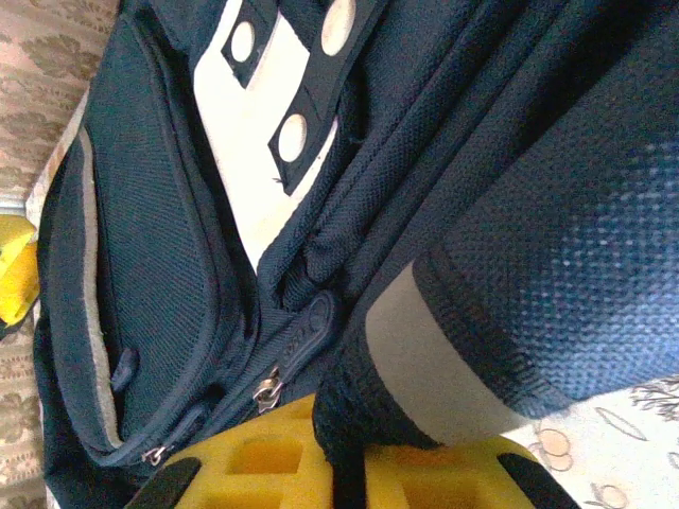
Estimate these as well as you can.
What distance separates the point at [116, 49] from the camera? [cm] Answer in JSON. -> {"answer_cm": 26.2}
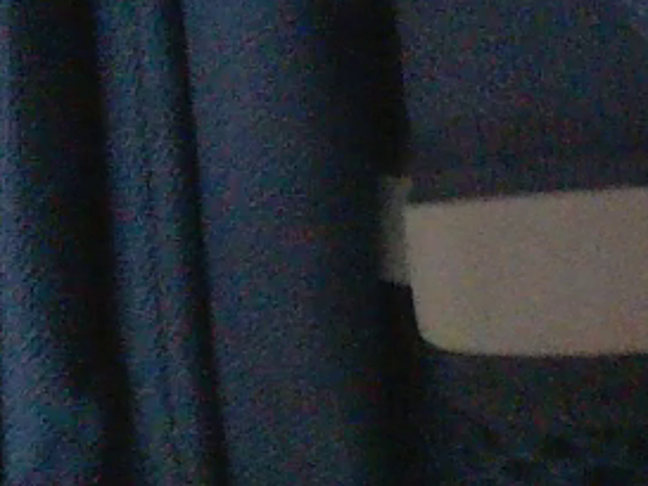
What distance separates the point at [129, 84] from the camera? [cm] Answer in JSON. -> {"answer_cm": 9.8}
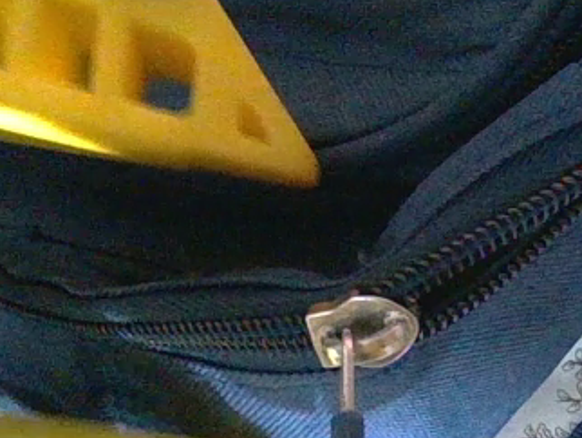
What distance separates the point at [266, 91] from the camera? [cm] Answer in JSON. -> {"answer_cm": 10.6}
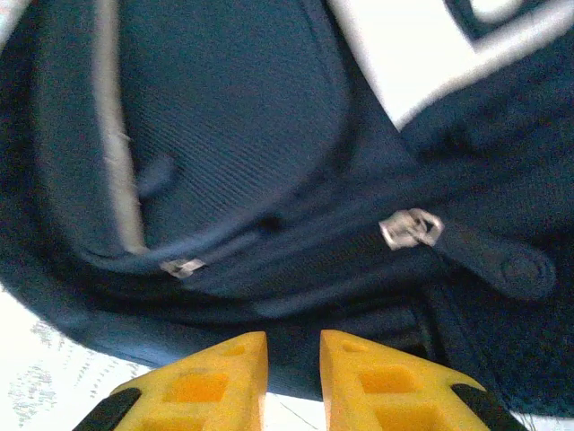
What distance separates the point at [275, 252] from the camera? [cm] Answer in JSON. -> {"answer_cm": 13.4}
